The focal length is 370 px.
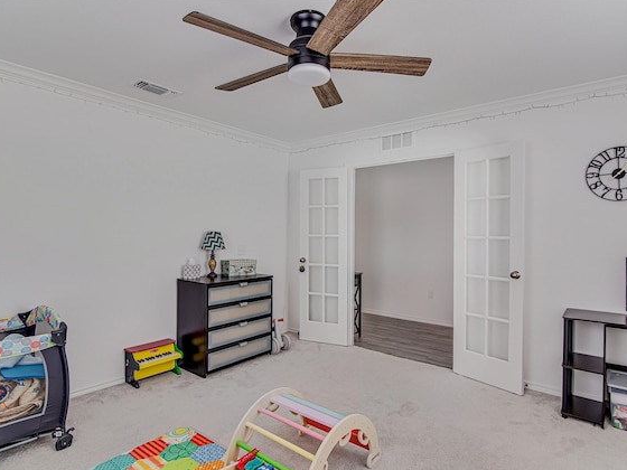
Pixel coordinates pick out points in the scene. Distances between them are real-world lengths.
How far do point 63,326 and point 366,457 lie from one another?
203 cm

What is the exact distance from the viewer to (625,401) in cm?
244

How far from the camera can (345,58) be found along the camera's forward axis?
2.00 metres

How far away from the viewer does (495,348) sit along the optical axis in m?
3.24

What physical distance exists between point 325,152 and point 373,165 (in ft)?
2.31

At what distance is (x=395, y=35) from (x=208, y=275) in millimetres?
2802

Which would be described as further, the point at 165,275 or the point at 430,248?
the point at 430,248

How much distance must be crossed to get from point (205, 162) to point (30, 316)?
2044 millimetres

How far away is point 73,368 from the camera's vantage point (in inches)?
121

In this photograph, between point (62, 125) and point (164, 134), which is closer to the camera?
point (62, 125)

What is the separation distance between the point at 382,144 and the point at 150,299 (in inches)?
113

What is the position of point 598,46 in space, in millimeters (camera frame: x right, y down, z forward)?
(1799, -1191, 2265)

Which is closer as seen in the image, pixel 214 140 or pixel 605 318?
pixel 605 318

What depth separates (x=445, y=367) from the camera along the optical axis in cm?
365

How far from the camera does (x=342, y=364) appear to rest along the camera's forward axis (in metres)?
3.75

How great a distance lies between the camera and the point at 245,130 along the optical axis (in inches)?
169

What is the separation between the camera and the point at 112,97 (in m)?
3.22

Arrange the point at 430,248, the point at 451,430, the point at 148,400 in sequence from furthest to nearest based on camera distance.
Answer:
the point at 430,248 → the point at 148,400 → the point at 451,430

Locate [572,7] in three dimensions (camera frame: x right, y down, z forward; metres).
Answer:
(1.35, -1.19, 1.87)

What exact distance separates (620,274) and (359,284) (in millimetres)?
2786

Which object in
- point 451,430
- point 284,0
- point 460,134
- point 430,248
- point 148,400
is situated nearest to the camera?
point 284,0

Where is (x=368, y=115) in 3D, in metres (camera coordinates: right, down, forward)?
(0.57, -1.21, 3.73)

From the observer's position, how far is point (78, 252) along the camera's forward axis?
3.10 m
